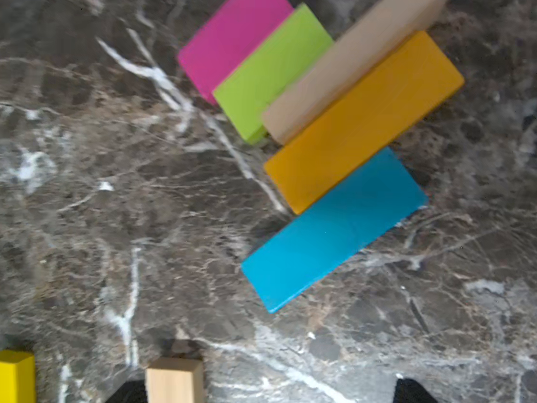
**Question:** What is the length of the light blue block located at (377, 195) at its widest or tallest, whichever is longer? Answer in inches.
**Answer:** about 3.5 inches

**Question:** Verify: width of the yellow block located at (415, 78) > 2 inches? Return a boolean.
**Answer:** false

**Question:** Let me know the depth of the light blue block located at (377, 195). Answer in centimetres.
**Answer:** about 14.9 centimetres

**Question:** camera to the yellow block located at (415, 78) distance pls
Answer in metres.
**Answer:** about 0.143 metres

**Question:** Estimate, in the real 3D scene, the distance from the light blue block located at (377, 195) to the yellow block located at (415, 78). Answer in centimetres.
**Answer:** about 5.1 centimetres

